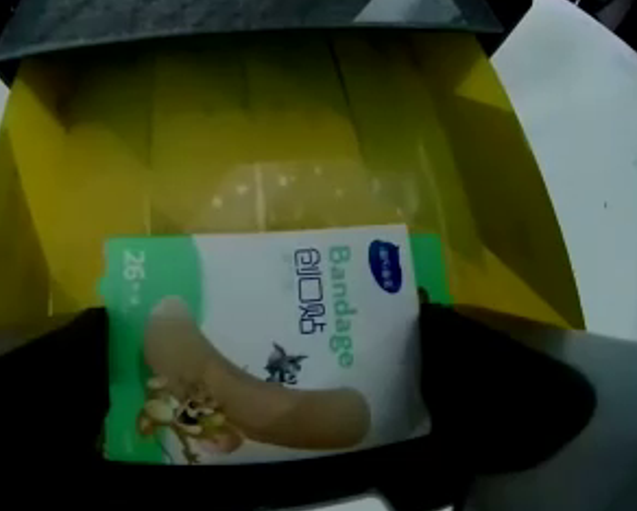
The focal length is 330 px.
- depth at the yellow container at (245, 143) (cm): 13.4
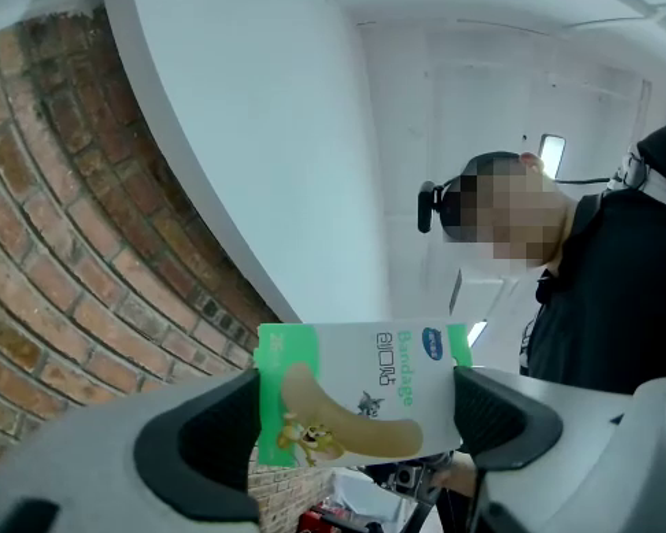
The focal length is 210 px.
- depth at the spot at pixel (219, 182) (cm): 35.7
